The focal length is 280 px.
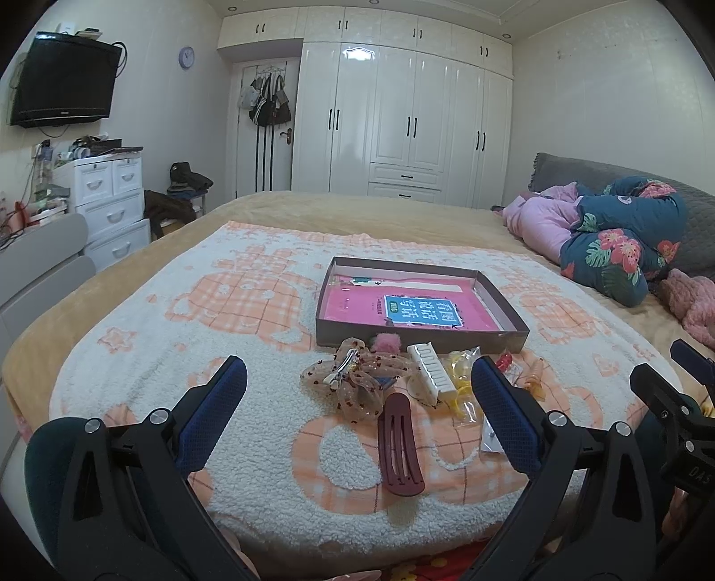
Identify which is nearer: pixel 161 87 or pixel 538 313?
pixel 538 313

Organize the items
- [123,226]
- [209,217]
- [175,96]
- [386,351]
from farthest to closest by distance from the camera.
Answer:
[175,96]
[123,226]
[209,217]
[386,351]

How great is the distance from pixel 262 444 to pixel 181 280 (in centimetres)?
37.9

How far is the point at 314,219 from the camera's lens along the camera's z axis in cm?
99.2

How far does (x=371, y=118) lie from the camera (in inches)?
95.66

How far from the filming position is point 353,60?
7.008 feet

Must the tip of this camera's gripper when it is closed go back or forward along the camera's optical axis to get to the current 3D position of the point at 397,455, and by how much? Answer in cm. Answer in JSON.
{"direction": "forward", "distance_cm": 7.0}

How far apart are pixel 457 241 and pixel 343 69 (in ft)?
8.051

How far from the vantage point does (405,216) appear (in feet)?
4.050

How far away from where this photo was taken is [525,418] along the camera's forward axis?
0.067 meters

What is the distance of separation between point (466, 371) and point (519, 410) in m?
0.220

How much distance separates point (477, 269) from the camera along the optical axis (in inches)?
25.44

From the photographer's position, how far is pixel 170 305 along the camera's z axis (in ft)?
1.210

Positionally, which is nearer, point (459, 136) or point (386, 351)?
point (386, 351)

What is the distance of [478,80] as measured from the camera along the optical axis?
220.6 cm

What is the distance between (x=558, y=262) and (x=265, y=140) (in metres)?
3.273

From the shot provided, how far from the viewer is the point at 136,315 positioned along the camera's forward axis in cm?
32.5

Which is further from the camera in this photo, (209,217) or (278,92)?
(278,92)

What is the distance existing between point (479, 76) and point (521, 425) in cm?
343.2

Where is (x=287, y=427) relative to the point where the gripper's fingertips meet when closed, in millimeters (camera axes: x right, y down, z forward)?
(-63, 95, 90)

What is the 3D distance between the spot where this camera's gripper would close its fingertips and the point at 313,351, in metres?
0.212

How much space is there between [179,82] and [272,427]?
2800 mm

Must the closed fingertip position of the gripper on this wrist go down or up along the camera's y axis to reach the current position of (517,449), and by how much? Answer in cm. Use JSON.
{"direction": "down", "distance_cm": 1.7}

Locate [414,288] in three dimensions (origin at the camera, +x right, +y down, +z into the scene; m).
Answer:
(0.111, 0.006, 0.520)

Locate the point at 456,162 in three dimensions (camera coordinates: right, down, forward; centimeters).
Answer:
(106.9, -131.2, 262.7)

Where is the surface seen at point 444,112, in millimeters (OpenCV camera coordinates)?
(921, -1815, 2395)

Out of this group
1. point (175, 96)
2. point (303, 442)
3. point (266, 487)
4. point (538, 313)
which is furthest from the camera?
point (175, 96)
